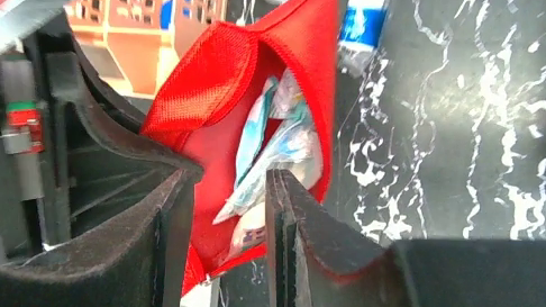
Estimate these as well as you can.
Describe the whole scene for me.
A red fabric bag lies open on a black surface with white marble-like veins, with clear and bluish plastic packets inside it. Dark gripper fingers reach in from the bottom edge, and another black device is on the left. Behind the bag are an orange plastic basket and part of an item with a blue label.
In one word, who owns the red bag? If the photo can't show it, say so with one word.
Unknown
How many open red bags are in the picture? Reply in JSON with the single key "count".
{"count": 1}
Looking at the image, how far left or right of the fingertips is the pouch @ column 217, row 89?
0.3in to the left.
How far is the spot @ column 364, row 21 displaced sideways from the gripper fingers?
For the spot @ column 364, row 21: 4.4in to the right.
